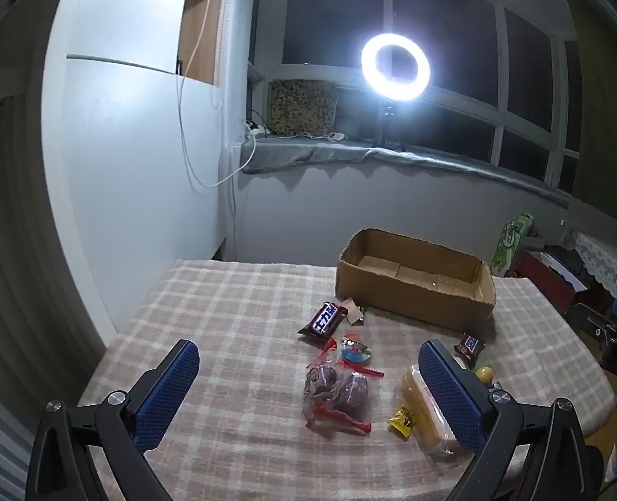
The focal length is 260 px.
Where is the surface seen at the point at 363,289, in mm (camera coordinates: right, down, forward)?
(82, 58, 388)

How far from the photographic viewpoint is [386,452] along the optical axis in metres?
0.188

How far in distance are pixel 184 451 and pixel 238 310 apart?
0.226 metres

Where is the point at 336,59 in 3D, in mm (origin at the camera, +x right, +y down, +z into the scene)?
(163, -1124, 1239)

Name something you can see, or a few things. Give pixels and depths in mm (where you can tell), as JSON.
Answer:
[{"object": "yellow egg-shaped sweet", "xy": [484, 373]}, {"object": "round foil-topped cup", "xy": [355, 351], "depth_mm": 295}, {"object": "dark chocolate bar", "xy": [325, 319], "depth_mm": 342}, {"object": "small yellow packet", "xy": [402, 422], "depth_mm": 212}, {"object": "wrapped bread slice", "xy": [425, 413], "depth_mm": 200}]

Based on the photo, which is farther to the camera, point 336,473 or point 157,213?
point 157,213

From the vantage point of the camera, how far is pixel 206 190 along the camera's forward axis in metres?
0.693

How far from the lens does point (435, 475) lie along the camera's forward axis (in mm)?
156

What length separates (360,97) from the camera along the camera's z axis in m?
1.299

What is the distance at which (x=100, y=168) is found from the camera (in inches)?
10.34

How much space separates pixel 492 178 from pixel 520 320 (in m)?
0.674

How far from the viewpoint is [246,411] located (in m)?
0.228

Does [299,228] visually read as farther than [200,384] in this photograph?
Yes

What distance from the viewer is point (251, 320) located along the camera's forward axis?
359mm

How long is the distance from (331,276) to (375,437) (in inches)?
11.91

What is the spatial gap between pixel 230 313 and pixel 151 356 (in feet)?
0.441

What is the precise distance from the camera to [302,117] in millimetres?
1335

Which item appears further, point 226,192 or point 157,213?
point 226,192
